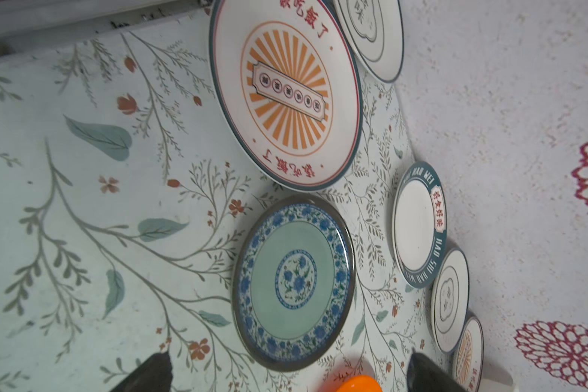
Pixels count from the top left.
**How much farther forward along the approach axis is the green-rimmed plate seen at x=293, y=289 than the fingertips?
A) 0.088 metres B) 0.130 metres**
B) 0.130 metres

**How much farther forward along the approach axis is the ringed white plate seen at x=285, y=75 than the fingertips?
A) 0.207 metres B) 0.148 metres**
A) 0.207 metres

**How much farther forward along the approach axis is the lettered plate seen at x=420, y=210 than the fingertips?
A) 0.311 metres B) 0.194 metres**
A) 0.311 metres

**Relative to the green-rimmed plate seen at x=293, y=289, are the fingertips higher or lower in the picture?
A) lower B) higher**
A) lower

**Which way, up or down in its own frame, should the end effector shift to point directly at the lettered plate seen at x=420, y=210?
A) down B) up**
A) down

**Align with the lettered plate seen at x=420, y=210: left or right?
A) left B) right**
B) right

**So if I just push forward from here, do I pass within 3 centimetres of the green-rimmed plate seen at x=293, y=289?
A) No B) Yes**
A) No

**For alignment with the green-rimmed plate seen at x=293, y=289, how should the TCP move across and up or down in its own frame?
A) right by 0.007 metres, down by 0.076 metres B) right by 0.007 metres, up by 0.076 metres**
A) right by 0.007 metres, down by 0.076 metres

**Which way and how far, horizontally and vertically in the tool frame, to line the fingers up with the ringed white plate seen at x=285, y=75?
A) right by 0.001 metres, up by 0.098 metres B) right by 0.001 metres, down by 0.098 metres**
A) right by 0.001 metres, up by 0.098 metres

